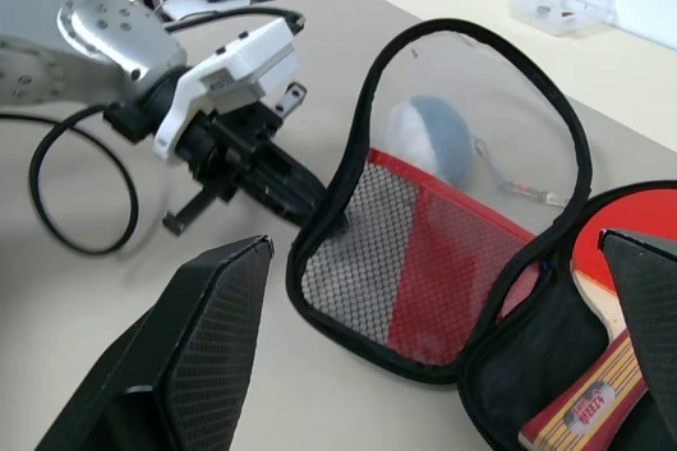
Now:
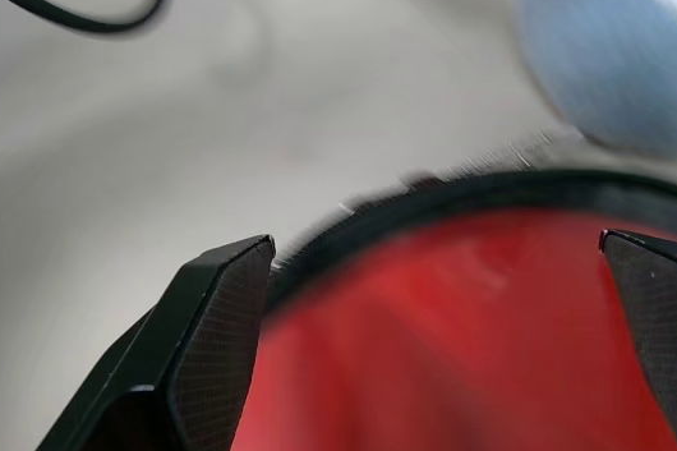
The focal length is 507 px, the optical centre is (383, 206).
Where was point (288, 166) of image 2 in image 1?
[166, 234]
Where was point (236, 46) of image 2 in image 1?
[157, 158]
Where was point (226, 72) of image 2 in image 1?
[147, 173]
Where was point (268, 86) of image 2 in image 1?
[169, 186]
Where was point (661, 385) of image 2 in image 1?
on the gripper
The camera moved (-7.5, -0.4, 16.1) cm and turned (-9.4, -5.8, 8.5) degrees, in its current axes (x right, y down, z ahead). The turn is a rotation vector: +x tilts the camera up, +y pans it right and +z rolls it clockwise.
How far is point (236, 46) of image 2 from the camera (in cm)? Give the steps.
In image 1: (157, 158)
Lens distortion: small
With the camera's turn undone = (157, 158) rotated by (9.4, 5.8, -8.5) degrees = (201, 106)
Disparity in y = 106 - 46 = 60 px
Pixels from centre = 106 - 206 = -100 px
Depth = (focal length * move down - pixels from centre * move ahead) / disparity = (507 * (-0.4) - (-100) * 16.1) / 60 = (-202.8 - (-1610)) / 60 = 1407.2 / 60 = 23.5 cm
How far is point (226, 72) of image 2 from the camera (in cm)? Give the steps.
In image 1: (147, 173)
Lens distortion: small
With the camera's turn undone = (147, 173) rotated by (9.4, 5.8, -8.5) degrees = (195, 122)
Disparity in y = 122 - 72 = 50 px
Pixels from centre = 122 - 206 = -84 px
Depth = (focal length * move down - pixels from centre * move ahead) / disparity = (507 * (-0.4) - (-84) * 16.1) / 50 = (-202.8 - (-1352.4)) / 50 = 1149.6 / 50 = 23.0 cm
